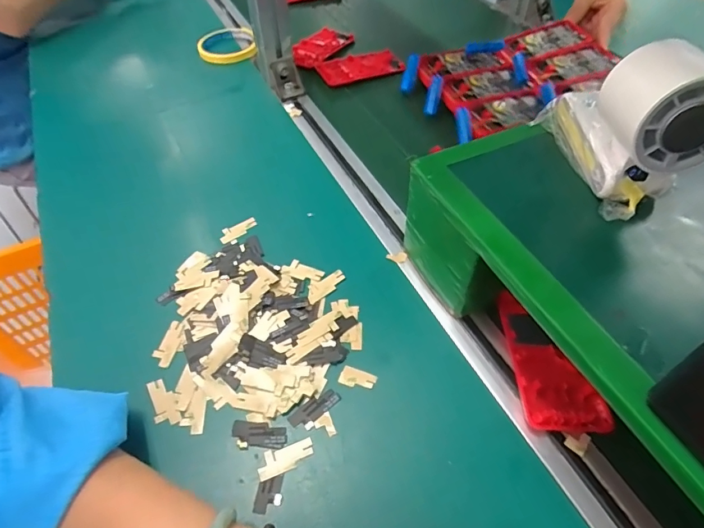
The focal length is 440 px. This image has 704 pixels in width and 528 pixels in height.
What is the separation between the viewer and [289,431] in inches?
12.77

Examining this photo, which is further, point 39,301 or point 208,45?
point 39,301

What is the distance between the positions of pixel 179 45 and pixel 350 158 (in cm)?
38.8

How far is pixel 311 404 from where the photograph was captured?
335 millimetres

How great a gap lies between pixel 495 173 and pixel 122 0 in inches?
32.14

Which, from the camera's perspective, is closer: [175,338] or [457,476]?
[175,338]

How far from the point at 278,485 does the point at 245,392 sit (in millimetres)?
72

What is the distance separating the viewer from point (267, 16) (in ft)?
1.75

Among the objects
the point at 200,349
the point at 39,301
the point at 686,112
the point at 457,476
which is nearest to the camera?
the point at 686,112

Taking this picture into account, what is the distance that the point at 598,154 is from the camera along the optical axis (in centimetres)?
30.5

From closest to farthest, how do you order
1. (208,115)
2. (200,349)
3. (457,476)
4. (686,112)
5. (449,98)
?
(686,112) < (200,349) < (449,98) < (457,476) < (208,115)

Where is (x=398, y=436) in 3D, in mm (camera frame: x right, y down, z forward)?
(74, 277, 712)

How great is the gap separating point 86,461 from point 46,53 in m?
0.76

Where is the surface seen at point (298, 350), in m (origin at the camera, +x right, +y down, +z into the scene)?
(-0.043, 0.070, 0.360)

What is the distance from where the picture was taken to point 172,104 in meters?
0.83

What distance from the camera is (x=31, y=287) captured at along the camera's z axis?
0.95m

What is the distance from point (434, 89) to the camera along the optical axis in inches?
21.60

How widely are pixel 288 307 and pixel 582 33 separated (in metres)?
0.57

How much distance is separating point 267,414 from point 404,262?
7.22 inches

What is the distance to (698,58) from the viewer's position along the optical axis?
25.7 cm

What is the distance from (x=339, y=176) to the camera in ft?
1.64

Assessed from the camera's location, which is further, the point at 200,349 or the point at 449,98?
the point at 449,98

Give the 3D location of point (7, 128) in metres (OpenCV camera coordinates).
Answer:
(-0.653, -0.255, 0.839)
